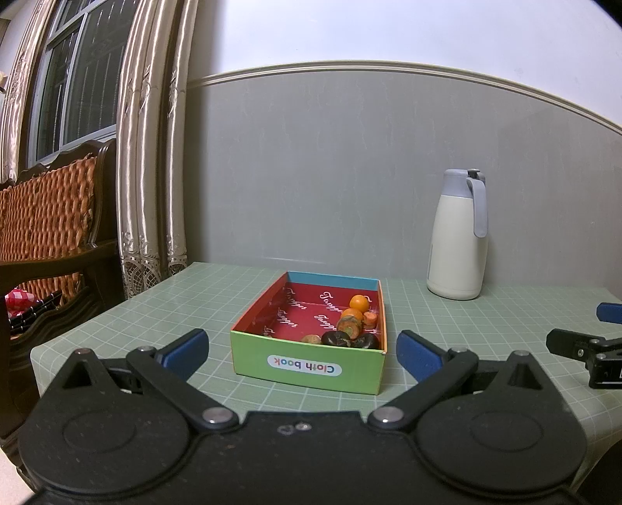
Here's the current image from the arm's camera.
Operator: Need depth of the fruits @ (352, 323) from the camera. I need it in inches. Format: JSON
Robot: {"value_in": 15.4}
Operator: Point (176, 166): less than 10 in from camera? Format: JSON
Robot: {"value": false}
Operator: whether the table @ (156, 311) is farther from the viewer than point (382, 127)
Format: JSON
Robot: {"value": false}
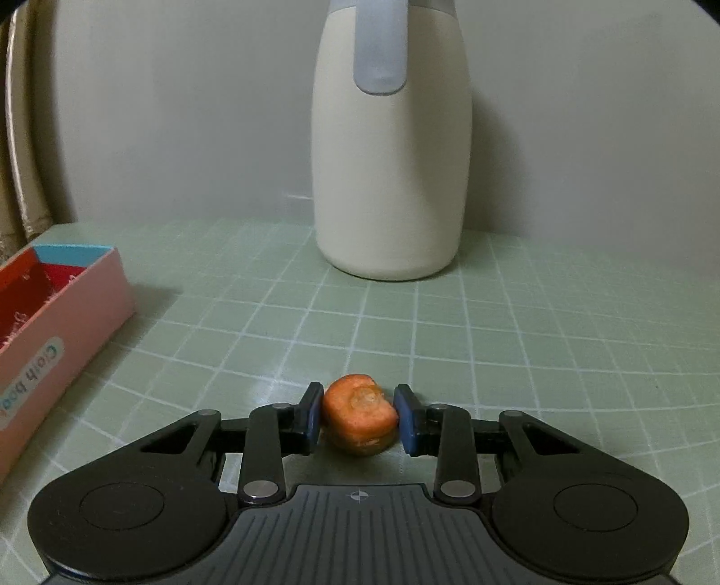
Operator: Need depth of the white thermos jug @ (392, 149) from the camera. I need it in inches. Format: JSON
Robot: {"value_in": 7.8}
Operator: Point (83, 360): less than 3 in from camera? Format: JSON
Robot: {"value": false}
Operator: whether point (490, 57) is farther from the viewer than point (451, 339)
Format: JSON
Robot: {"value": true}
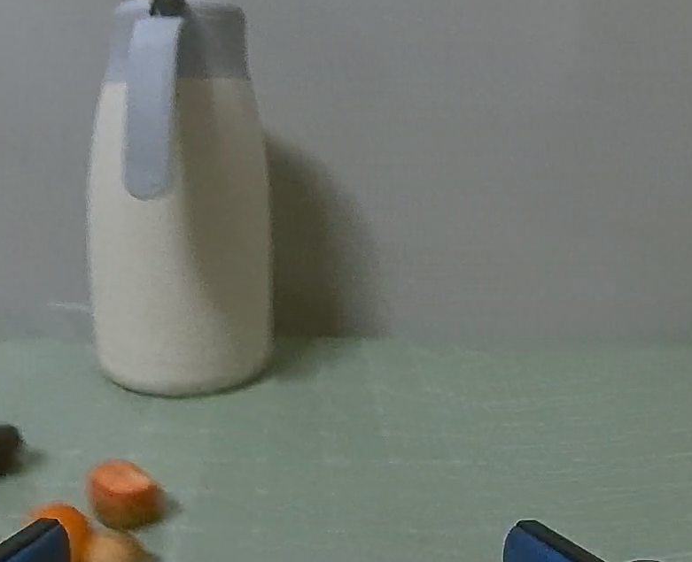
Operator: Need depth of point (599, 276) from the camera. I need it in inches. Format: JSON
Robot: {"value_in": 23.1}
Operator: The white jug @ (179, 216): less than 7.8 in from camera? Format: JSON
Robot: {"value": false}
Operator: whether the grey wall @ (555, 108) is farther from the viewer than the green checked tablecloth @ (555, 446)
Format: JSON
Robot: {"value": true}
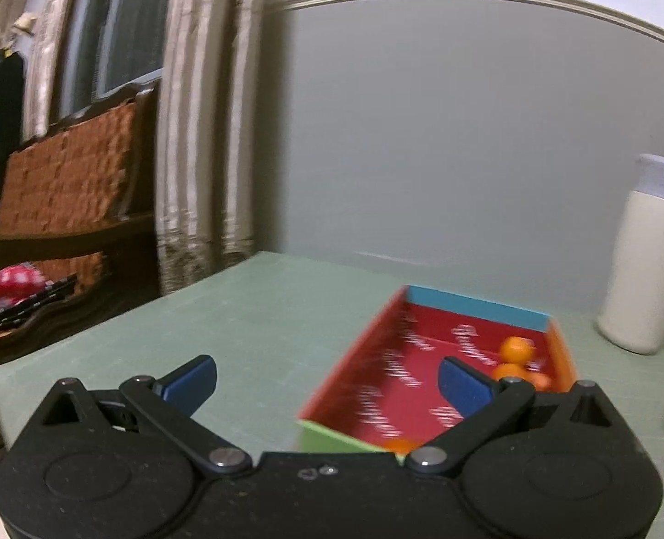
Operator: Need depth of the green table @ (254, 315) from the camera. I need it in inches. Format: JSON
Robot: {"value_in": 15.6}
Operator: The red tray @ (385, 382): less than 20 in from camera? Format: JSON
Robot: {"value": true}
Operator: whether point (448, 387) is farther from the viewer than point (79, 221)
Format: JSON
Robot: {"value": false}
